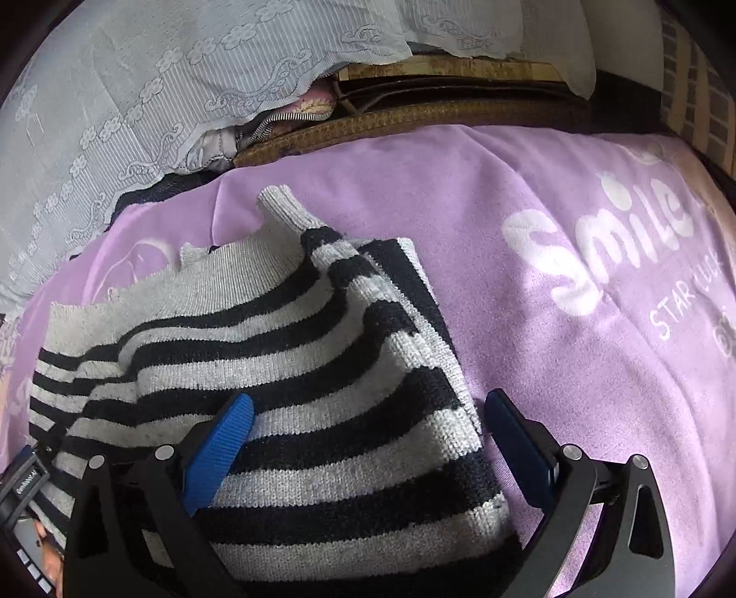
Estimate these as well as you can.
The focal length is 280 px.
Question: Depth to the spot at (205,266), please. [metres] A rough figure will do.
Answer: 0.16 m

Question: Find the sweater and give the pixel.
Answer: (299,368)

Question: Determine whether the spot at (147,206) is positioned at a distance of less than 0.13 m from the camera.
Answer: No

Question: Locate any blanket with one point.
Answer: (575,368)

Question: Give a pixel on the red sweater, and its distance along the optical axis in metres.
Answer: Not found

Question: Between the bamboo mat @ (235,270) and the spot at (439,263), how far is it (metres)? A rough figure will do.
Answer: Bamboo mat not visible

